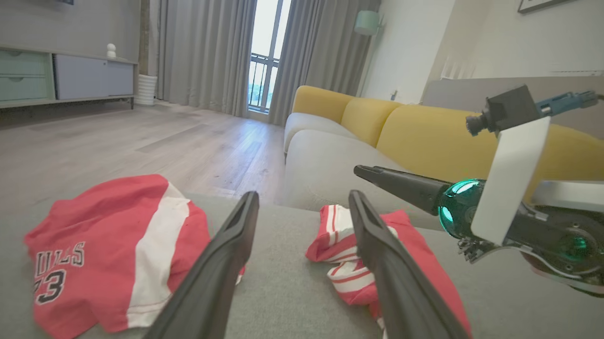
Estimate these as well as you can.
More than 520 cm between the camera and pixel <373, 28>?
No
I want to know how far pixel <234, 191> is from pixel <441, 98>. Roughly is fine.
149 cm
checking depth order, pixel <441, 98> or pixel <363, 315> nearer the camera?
Pixel <363, 315>
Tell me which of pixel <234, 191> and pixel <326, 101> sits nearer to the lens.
Pixel <234, 191>
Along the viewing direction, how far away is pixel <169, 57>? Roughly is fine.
321 cm
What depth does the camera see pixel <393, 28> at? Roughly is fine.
257 cm
